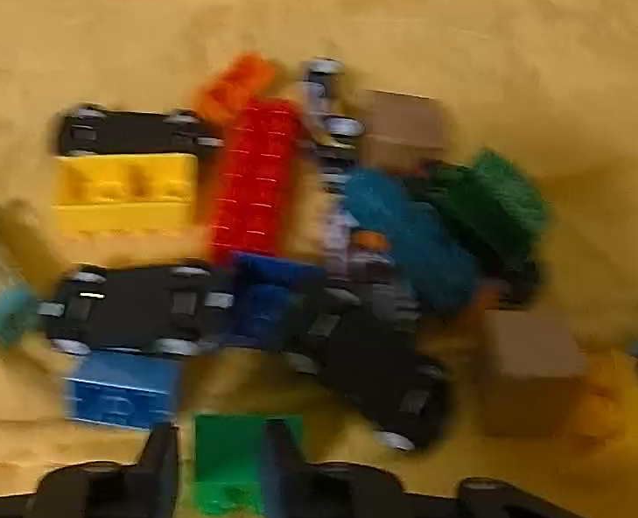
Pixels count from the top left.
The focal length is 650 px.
**Question:** Please tell me whether pixel (31, 241) or pixel (408, 506) is farther from the camera. Format: JSON
**Answer:** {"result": "pixel (31, 241)"}

**Question:** Measure how much further back pixel (323, 106) is relative to pixel (565, 465). [cm] Roughly is fine. Format: JSON
**Answer:** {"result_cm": 6}

**Question:** Please determine whether pixel (154, 227) is closer to the camera than pixel (482, 82). Format: JSON
**Answer:** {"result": true}

**Question:** Camera-to-pixel (463, 223) range? [cm] Roughly is fine. Format: JSON
**Answer:** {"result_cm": 23}

**Question:** Q: distance between pixel (565, 465) and pixel (482, 82)? [cm] Roughly is fine. Format: JSON
**Answer:** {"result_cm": 19}

